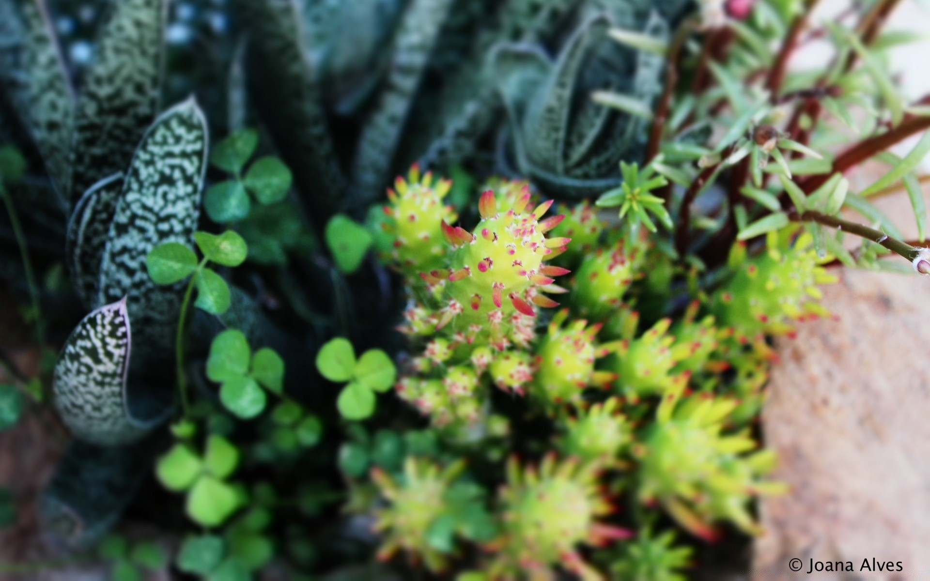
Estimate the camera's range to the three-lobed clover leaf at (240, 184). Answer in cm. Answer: 26.1 cm.
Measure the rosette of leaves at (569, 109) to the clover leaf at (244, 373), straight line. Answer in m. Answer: 0.125 m.
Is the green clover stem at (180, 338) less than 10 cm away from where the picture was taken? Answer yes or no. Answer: No.
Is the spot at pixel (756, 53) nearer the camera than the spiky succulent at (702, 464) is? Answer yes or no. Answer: No.
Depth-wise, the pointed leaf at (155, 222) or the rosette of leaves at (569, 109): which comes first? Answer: The pointed leaf.
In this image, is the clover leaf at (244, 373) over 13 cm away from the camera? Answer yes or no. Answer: Yes.
